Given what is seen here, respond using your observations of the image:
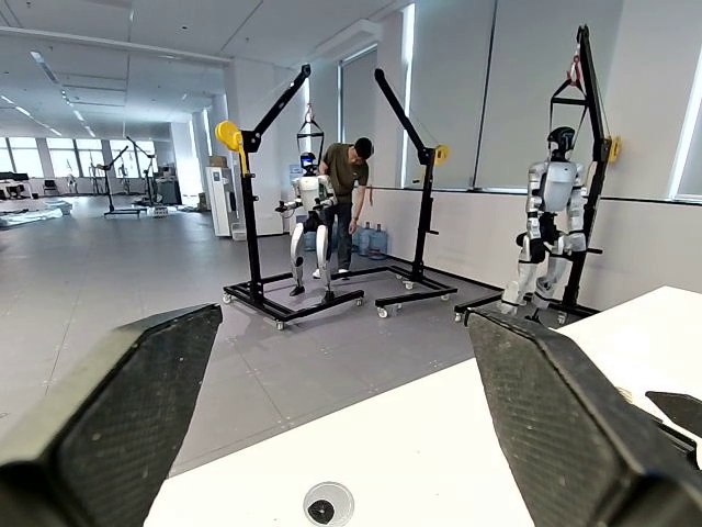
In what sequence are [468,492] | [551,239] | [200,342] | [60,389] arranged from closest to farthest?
[60,389] < [200,342] < [468,492] < [551,239]

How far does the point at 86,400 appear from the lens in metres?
0.059

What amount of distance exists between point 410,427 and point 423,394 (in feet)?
0.275

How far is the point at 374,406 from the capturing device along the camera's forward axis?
531 mm

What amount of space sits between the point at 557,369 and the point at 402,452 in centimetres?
43.5

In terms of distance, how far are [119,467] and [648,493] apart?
9.1 cm

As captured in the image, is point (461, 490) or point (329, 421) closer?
point (461, 490)

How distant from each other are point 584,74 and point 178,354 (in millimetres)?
2479

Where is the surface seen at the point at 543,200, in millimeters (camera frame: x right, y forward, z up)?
(1051, 1821, 477)

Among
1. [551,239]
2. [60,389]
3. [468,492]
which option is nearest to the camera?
[60,389]

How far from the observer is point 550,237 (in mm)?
1939

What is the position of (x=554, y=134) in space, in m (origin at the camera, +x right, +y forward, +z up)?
(1.108, 1.816, 0.834)

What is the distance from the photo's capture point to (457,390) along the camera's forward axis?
1.879 ft

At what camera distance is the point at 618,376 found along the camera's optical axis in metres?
0.620

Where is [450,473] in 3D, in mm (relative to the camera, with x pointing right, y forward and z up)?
(124, 416, -231)

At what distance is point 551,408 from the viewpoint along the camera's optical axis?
0.064 metres

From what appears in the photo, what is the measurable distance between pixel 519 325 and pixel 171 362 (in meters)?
0.079

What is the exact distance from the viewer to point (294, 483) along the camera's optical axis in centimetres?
40.3

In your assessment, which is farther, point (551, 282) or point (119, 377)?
point (551, 282)

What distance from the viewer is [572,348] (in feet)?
0.222

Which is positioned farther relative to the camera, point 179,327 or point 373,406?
point 373,406

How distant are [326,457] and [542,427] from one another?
427 mm

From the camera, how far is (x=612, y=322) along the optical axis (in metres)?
0.833
